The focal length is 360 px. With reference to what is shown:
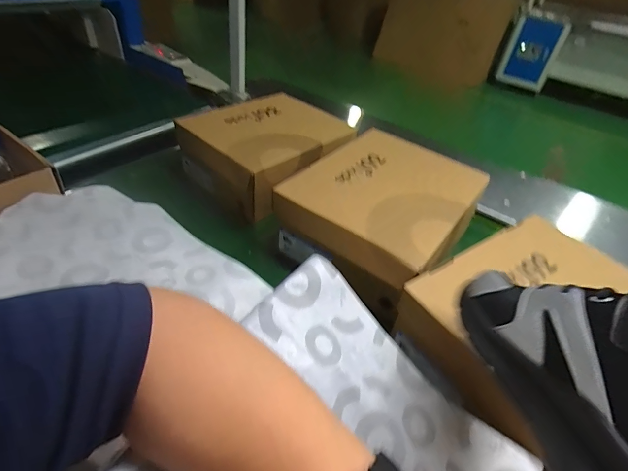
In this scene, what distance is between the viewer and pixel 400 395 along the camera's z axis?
0.327 m

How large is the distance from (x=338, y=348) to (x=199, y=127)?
0.548 meters

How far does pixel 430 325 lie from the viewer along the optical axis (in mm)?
492

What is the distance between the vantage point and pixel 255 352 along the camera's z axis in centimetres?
22.0

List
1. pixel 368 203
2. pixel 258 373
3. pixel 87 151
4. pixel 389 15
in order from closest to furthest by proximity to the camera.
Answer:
1. pixel 258 373
2. pixel 368 203
3. pixel 87 151
4. pixel 389 15

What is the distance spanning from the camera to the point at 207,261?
0.442 m

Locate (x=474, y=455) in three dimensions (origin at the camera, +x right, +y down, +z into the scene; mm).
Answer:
(140, 192, 314)

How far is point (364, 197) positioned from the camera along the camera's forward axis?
1.836ft

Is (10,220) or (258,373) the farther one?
(10,220)

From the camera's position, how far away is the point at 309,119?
0.757 m

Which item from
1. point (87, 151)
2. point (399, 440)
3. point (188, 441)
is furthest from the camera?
point (87, 151)

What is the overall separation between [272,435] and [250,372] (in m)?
0.035

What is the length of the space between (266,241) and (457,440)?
0.403m

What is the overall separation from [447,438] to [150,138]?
78.1cm

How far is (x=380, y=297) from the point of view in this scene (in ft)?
1.670

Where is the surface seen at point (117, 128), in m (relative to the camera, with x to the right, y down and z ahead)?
(-0.457, -0.249, 0.841)

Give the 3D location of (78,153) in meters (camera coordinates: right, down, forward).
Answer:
(-0.473, -0.164, 0.723)

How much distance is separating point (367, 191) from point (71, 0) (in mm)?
686

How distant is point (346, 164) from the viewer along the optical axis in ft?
1.986

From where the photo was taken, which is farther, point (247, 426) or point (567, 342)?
point (567, 342)

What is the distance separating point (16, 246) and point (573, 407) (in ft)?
1.704

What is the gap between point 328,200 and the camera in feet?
1.747

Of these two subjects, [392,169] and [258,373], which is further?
[392,169]
